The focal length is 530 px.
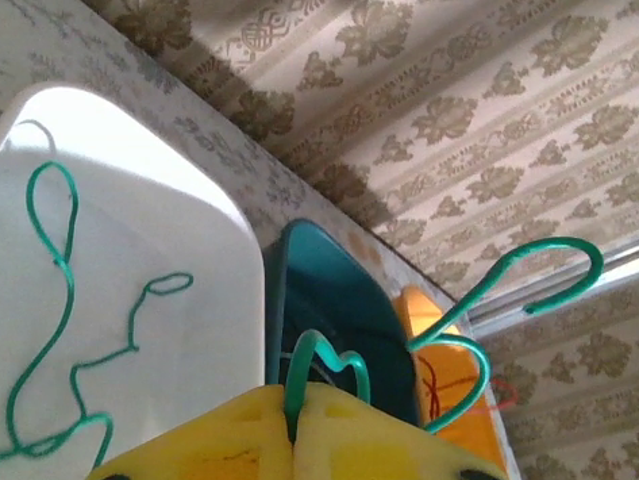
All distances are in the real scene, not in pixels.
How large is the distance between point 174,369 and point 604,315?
0.73 meters

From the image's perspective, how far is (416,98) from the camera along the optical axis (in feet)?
1.78

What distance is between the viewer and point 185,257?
332 mm

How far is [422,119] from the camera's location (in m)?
0.57

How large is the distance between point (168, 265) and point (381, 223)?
408 millimetres

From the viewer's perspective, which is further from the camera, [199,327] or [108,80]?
[108,80]

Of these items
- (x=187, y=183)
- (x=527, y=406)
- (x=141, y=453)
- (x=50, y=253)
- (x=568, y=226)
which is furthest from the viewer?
(x=527, y=406)

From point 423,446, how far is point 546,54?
0.54m

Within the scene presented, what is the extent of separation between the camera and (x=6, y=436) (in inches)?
8.45

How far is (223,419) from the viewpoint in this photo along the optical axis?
0.08 meters

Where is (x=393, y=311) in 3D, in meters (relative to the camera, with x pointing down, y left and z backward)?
(0.061, -0.063, -0.459)

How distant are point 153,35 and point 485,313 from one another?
688 millimetres

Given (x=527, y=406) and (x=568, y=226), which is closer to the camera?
(x=568, y=226)

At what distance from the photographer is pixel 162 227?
1.067 feet

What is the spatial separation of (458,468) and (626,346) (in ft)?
2.76

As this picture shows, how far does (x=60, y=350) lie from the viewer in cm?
25.2

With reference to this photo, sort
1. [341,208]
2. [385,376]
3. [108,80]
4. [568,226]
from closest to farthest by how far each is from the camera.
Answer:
[108,80], [385,376], [341,208], [568,226]

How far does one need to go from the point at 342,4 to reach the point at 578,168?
0.39 metres

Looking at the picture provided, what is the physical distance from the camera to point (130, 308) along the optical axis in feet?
0.98

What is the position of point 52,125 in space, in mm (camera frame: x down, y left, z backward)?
(-59, 137, -258)

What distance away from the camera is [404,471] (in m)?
0.07

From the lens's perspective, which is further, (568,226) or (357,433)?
(568,226)

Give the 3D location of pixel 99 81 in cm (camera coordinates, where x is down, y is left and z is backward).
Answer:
(-11.6, 16.2, -37.1)
